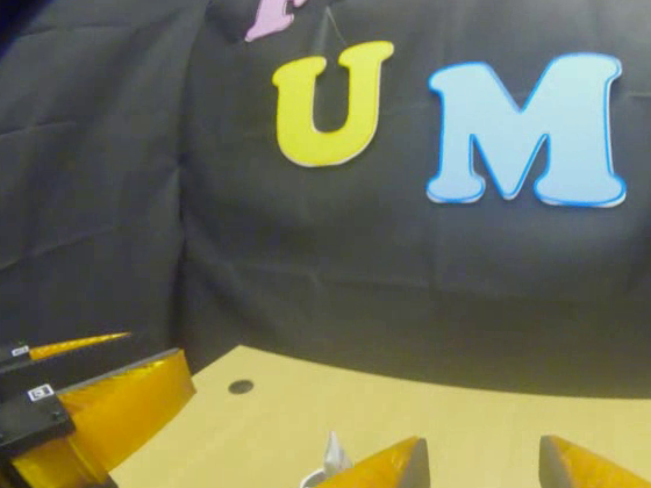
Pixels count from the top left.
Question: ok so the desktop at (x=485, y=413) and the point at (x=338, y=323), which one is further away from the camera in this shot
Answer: The point at (x=338, y=323).

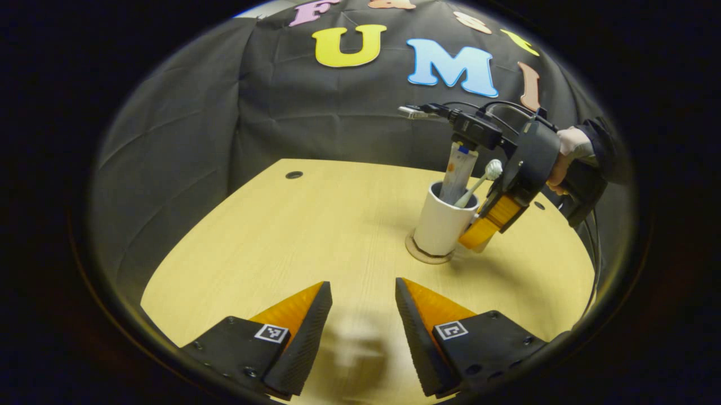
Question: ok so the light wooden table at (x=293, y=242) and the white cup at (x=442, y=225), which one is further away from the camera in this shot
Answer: The light wooden table.

